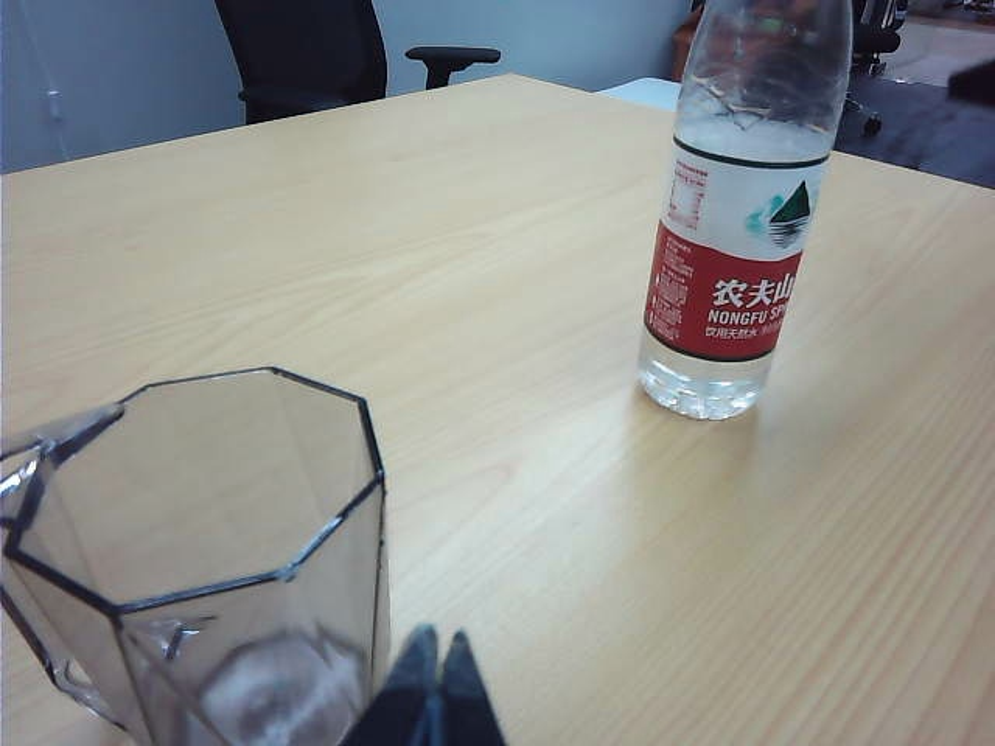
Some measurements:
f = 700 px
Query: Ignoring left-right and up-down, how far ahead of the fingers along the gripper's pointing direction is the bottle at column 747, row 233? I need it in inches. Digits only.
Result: 8.6
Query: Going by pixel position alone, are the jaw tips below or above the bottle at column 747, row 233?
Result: below
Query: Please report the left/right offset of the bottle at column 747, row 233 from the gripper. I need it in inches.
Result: right: 4.1
